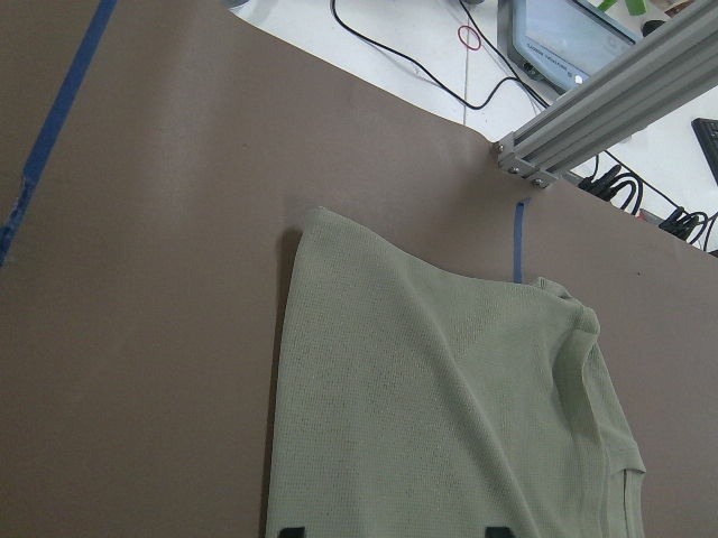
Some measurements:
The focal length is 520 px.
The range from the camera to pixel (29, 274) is 0.302 m.
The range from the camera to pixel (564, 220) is 0.560 m.
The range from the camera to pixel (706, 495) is 0.531 m.
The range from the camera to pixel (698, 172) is 0.957 m.
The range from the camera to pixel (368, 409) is 0.378 m.
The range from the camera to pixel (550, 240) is 0.538 m.
